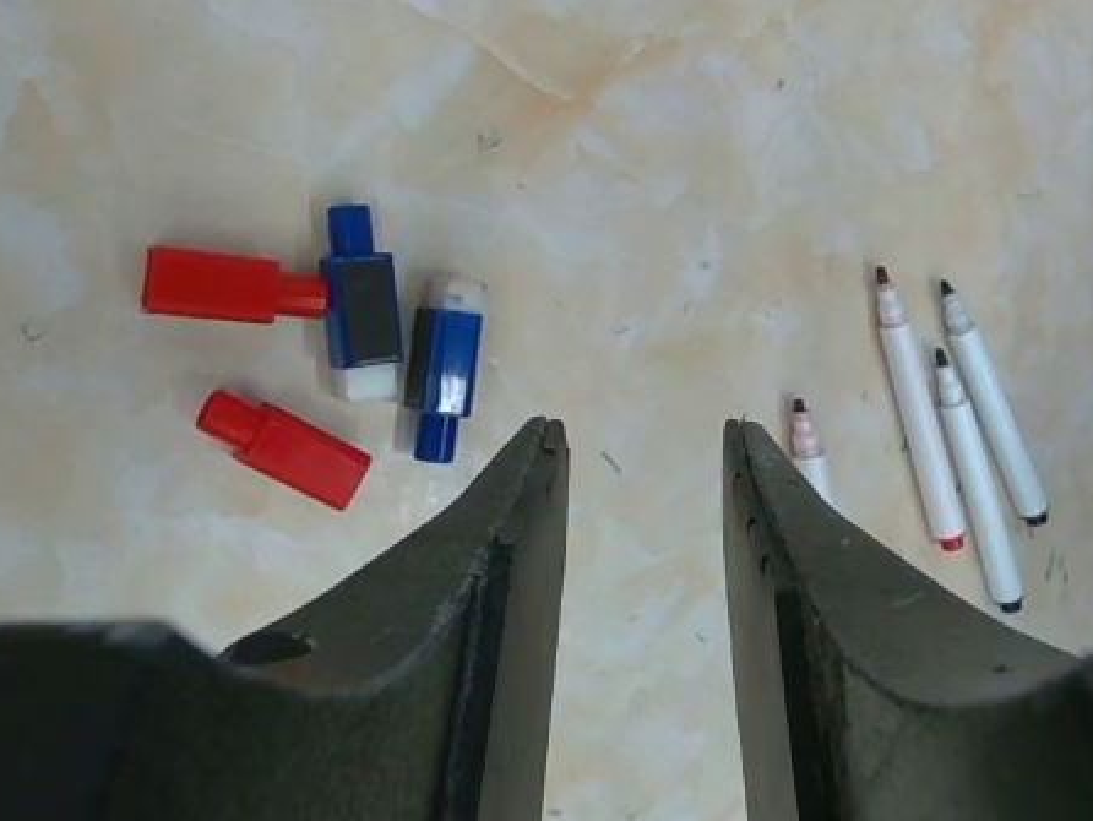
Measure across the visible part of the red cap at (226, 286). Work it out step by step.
Physical size ≈ 3.3 cm
Edges: (146, 278), (326, 297)
Apparent size = √((326 − 146)² + (297 − 278)²) = 181 px
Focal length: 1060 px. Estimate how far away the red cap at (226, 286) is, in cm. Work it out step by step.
Depth = focal length × physical size ÷ apparent size = 1060 × 3.3 ÷ 181 = 19.3 cm
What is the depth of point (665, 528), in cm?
26.9
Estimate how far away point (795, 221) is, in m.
0.290
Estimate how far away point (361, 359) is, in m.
0.216
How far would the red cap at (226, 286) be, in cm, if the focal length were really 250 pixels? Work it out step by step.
Depth = focal length × physical size ÷ apparent size = 250 × 3.3 ÷ 181 = 4.6 cm
